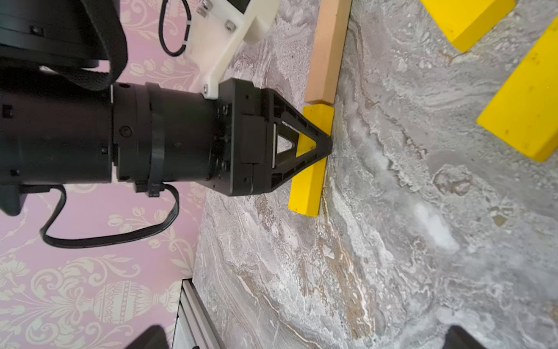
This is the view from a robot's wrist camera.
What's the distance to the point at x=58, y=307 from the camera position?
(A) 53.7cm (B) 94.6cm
(A)
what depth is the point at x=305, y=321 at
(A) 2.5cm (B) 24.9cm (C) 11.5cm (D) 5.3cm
(B)
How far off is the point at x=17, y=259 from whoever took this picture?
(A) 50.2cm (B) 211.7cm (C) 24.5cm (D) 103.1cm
(A)
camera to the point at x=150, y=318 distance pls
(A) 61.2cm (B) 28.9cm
(A)
